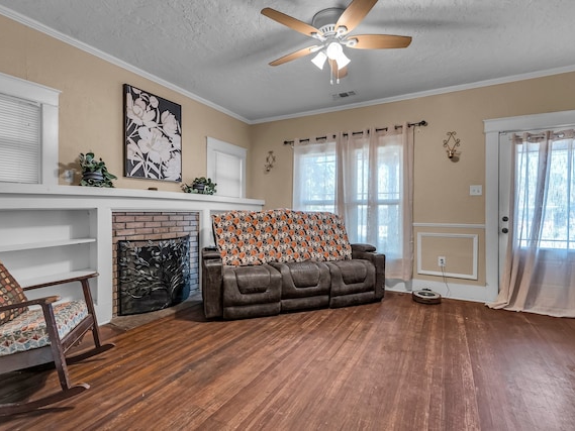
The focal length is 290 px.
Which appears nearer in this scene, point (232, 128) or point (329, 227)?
point (329, 227)

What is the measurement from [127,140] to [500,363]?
370cm

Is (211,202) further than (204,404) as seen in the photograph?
Yes

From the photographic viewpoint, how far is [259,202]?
15.3 feet

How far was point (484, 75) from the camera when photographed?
3.20 meters

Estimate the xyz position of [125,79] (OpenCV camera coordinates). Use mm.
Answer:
(-1661, -1401, 3003)

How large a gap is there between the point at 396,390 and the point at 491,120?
10.3 feet

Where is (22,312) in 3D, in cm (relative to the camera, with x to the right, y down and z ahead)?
(-168, 62, 186)

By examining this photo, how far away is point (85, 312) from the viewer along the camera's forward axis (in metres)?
1.92

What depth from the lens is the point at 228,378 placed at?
5.87ft

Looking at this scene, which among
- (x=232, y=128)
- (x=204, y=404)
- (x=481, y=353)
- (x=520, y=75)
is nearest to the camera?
(x=204, y=404)

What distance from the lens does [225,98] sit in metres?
3.90

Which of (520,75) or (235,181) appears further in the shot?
(235,181)

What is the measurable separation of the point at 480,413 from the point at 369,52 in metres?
2.84

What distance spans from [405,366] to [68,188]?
9.27 ft

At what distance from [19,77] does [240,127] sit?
2.74 metres

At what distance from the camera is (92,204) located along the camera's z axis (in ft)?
8.33

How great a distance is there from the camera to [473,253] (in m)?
3.41

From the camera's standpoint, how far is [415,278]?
3.70 m

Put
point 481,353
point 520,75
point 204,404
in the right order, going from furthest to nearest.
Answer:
point 520,75
point 481,353
point 204,404

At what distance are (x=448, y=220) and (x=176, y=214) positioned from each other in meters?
3.25

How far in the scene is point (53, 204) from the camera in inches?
89.7

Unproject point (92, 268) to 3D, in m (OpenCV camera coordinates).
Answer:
(-1.76, 0.48, 2.64)
